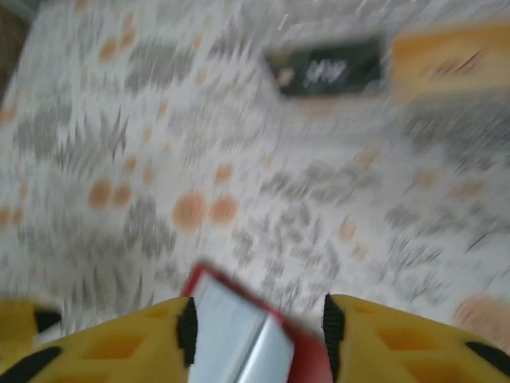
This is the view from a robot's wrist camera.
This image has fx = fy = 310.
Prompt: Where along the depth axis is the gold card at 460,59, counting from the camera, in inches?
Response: 7.7 inches

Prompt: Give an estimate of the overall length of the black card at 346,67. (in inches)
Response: 3.2 inches

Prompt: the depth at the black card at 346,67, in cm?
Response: 22.9 centimeters

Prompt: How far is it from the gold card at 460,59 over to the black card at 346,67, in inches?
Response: 2.9 inches

